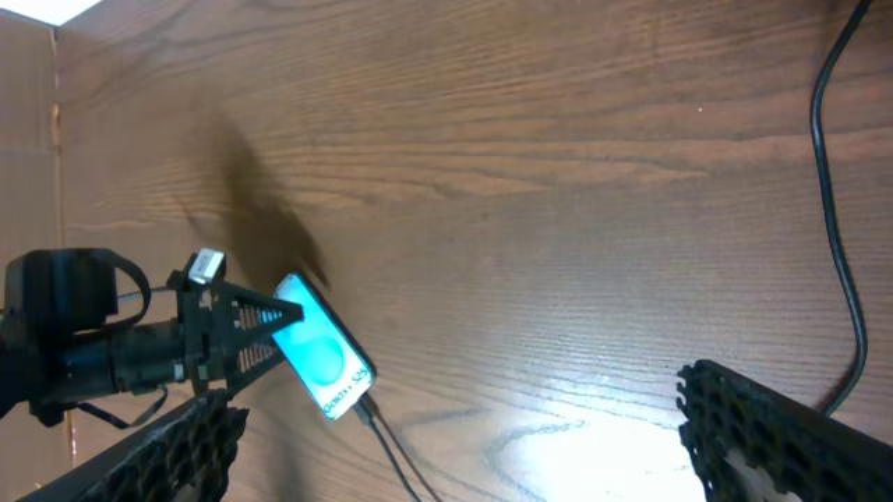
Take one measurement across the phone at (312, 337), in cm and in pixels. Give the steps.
Physical size ~ 15.0 cm
Edges: (277, 285), (355, 402)
Size in pixels = sqrt((355 - 277)**2 + (402 - 285)**2) = 141 px
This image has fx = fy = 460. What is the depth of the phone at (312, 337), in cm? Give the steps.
Distance = focal length * physical size / size in pixels = 460 * 15.0 / 141 = 48.9 cm
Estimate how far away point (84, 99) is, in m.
0.72
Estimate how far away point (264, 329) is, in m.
0.40
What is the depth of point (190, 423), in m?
0.08
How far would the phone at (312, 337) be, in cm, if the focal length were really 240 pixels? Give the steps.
Distance = focal length * physical size / size in pixels = 240 * 15.0 / 141 = 25.5 cm
